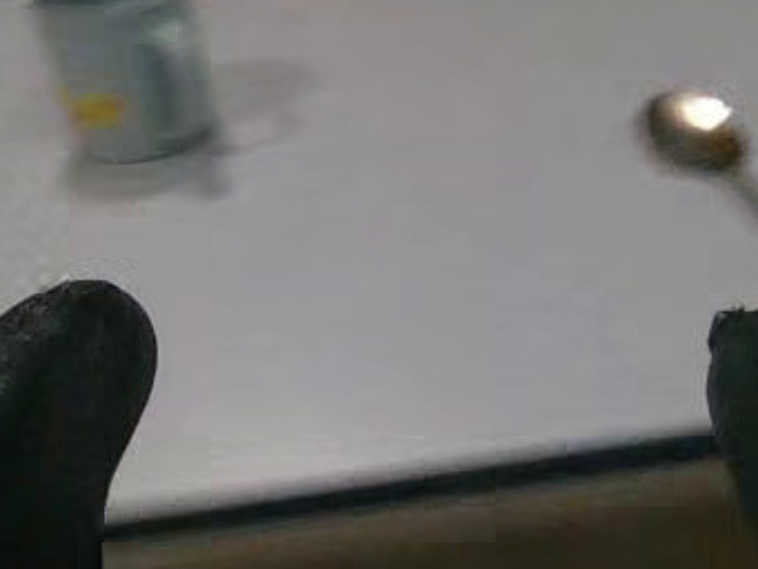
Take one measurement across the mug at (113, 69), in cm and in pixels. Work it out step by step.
Actual span ≈ 6.7 cm
Endpoints: (60, 82), (201, 50)
Span in the image = √((201 - 60)² + (82 - 50)²) = 145 px
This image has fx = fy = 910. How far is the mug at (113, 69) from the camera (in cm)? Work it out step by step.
Depth = focal length · actual span / span in the image = 910 · 6.7 / 145 = 42.0 cm
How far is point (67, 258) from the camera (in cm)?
37.6
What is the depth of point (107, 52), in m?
0.41
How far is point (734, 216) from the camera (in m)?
0.35
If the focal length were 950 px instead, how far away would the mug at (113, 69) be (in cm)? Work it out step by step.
Depth = focal length · actual span / span in the image = 950 · 6.7 / 145 = 43.9 cm
